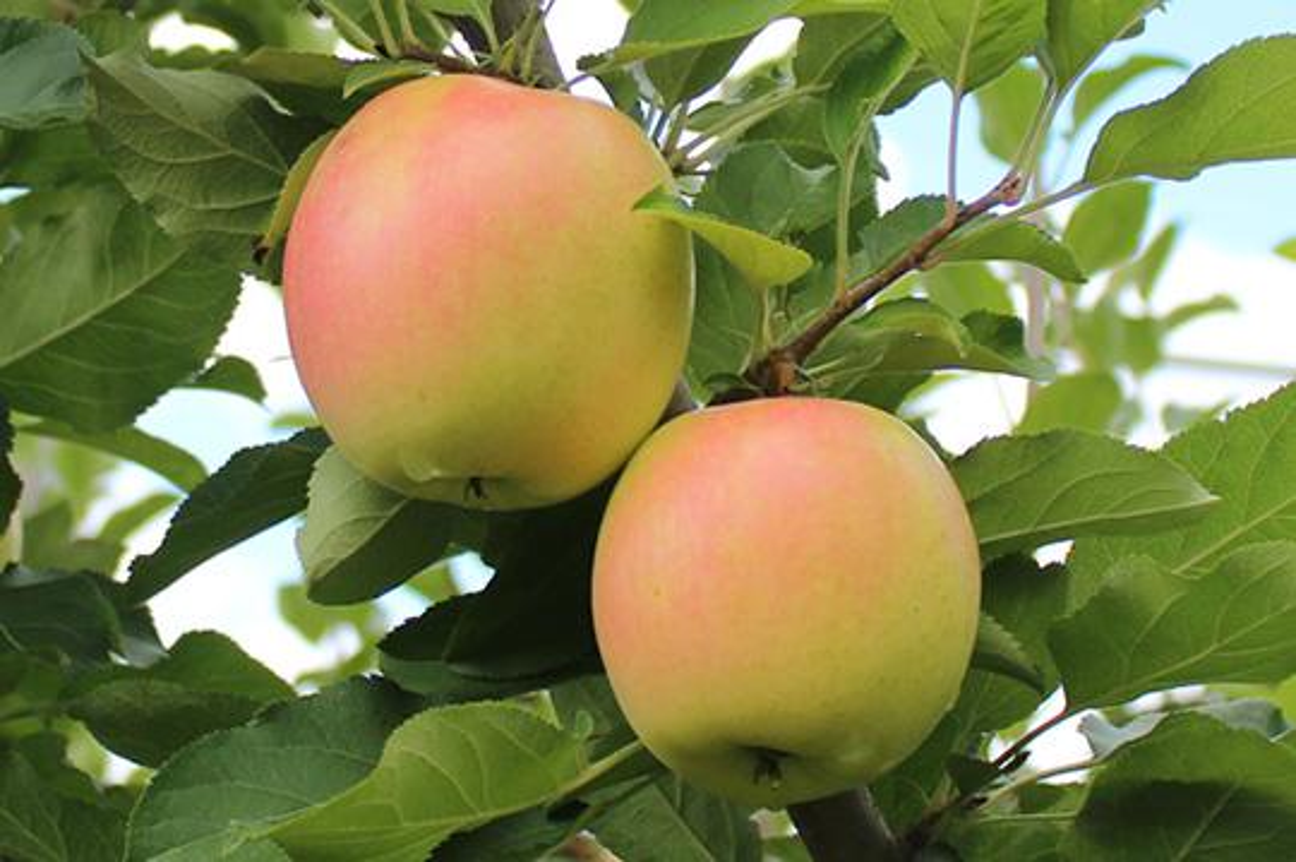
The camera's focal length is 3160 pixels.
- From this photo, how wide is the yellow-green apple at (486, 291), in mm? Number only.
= 74
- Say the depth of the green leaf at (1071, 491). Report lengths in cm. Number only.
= 62
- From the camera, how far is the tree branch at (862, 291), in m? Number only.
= 0.60
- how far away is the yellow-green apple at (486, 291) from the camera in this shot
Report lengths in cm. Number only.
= 56
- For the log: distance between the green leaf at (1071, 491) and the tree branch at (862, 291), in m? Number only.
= 0.06
